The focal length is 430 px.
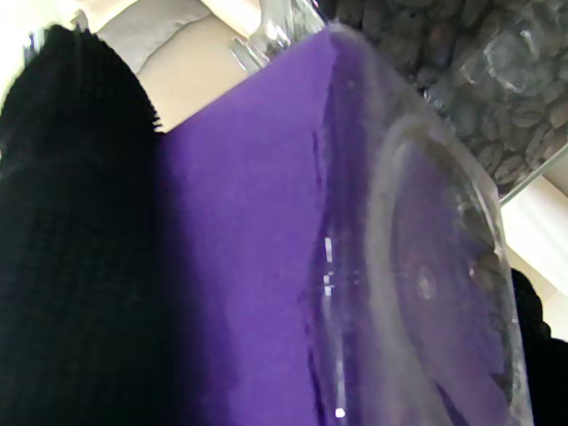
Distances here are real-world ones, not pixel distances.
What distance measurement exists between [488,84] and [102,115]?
9.0 centimetres

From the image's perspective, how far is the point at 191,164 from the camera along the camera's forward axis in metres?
0.070

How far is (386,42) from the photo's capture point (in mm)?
107

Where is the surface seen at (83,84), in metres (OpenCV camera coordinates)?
(-0.030, -0.019, 0.069)

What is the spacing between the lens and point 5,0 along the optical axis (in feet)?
2.788

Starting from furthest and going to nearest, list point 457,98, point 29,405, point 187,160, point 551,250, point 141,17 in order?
1. point 141,17
2. point 551,250
3. point 457,98
4. point 187,160
5. point 29,405

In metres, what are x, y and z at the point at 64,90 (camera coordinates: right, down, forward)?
(-0.032, -0.018, 0.068)

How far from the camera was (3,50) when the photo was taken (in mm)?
787

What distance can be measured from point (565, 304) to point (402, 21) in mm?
348

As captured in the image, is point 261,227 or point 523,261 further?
point 523,261

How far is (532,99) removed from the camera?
0.112 metres

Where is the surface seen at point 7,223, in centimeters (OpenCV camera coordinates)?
(-3.4, 0.1, 5.6)

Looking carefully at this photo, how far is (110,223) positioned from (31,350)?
0.062 ft

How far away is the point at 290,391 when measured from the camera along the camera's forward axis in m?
0.051

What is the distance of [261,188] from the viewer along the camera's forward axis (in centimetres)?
6.2

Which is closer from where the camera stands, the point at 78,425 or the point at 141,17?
the point at 78,425

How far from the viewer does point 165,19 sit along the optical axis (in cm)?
78.9

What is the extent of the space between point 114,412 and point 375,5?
0.101 meters

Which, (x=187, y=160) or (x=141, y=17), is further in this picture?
(x=141, y=17)

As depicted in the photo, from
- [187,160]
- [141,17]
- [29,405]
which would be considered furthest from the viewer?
[141,17]

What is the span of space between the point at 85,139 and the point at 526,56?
0.102 m

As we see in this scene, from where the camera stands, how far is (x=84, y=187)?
0.061m

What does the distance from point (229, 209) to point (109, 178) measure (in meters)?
0.018
